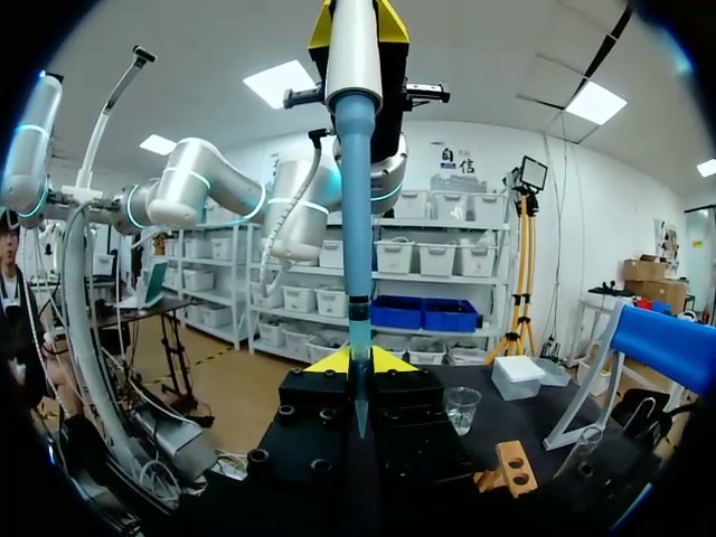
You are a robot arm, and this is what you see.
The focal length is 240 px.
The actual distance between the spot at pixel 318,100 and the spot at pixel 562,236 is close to 278 centimeters.
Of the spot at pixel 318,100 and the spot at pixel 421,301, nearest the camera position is the spot at pixel 318,100.
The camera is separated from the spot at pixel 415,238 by 217 centimeters.
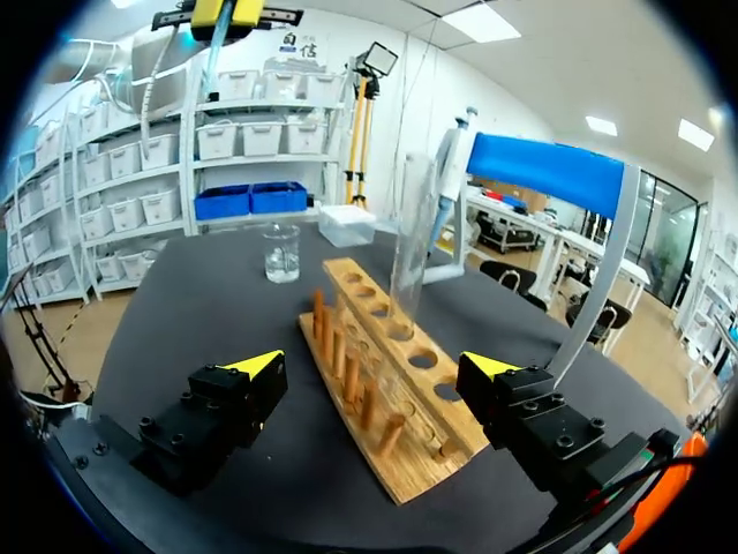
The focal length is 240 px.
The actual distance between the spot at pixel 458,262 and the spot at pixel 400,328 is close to 33 centimeters.
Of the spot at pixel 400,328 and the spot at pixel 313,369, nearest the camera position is the spot at pixel 400,328.
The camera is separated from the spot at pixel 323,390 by 21 centimeters.
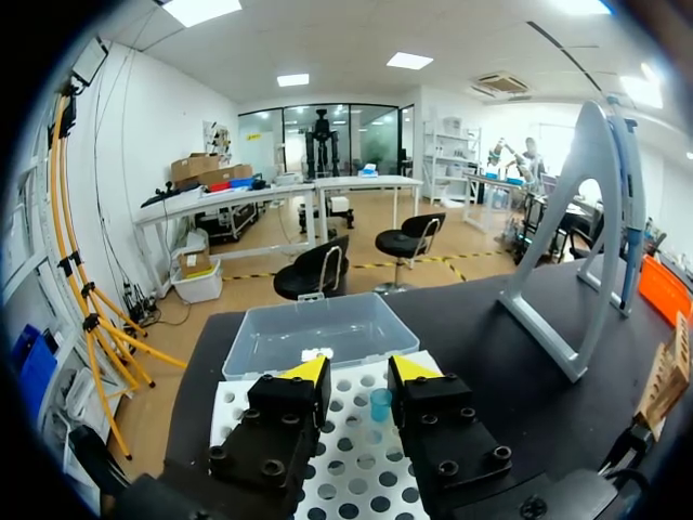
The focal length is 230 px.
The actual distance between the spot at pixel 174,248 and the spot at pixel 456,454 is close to 295 centimeters.
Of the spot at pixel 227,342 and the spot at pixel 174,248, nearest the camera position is the spot at pixel 227,342.
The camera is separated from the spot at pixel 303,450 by 6 centimeters.
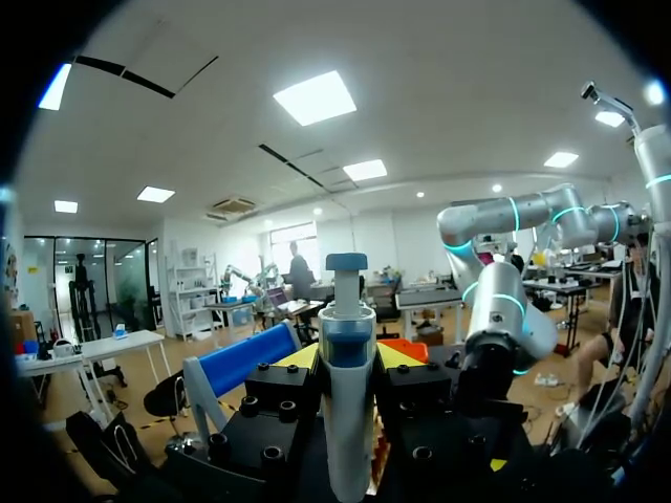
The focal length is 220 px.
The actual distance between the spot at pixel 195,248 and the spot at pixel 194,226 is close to 69 centimeters.
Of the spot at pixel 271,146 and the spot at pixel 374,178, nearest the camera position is the spot at pixel 271,146.
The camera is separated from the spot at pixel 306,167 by 302 centimeters.
